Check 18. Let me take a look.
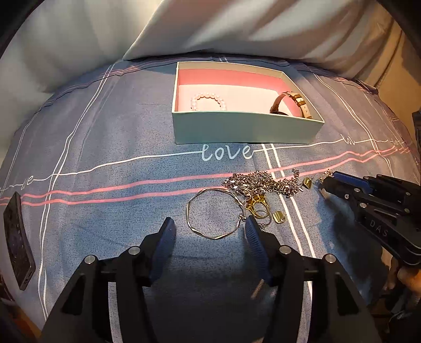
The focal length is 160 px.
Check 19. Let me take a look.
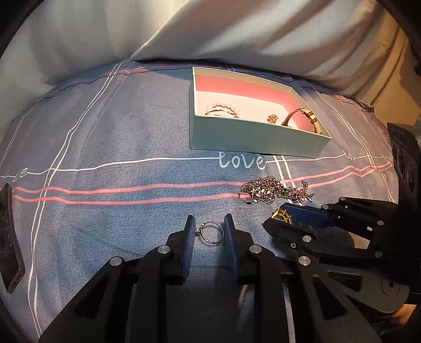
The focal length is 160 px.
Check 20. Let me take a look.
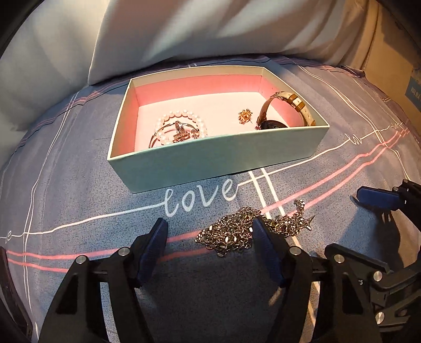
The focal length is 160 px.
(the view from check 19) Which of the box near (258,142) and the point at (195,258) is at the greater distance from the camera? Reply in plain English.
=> That would be the box near (258,142).
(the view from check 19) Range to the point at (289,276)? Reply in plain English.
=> Roughly 6.2 centimeters.
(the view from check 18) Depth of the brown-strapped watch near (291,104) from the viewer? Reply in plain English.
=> Somewhere near 24.3 centimeters.
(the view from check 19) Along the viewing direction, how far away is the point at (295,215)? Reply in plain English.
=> Maybe 14.4 centimeters.
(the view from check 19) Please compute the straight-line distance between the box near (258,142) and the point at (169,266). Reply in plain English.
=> ~16.3 centimeters
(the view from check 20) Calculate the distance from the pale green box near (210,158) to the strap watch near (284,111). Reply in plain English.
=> About 14.5 centimeters, straight-line.
